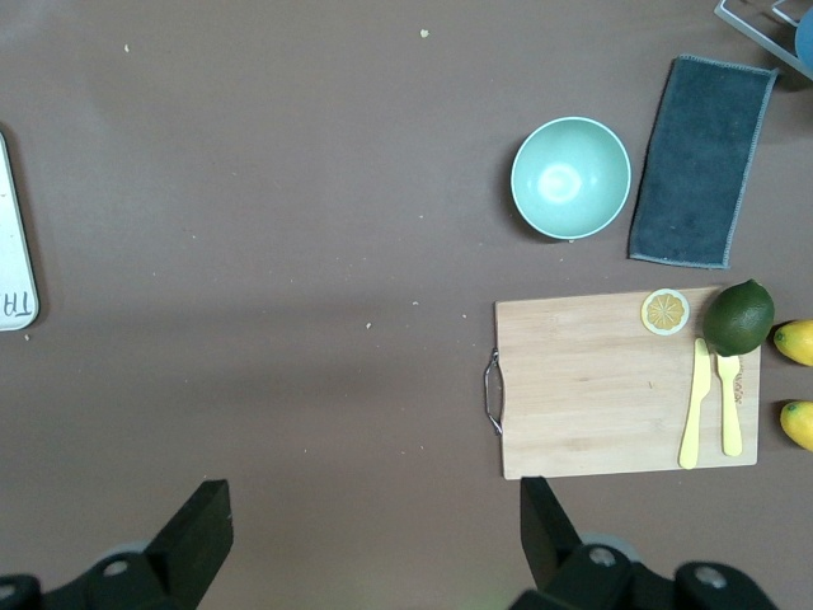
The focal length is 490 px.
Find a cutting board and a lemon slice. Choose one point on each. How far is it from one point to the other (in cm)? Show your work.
Cutting board: pixel (597, 388), depth ≈ 62.1 cm
Lemon slice: pixel (665, 310), depth ≈ 60.3 cm
Difference in the image plane ≈ 12.5 cm
Depth difference = 62.1 - 60.3 = 1.8 cm
Straight-line distance = √(difference in the image plane² + depth difference²) = √(12.5² + 1.8²) = 12.6 cm
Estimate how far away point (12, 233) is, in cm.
61.7
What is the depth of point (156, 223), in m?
0.615
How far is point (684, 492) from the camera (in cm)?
64.9
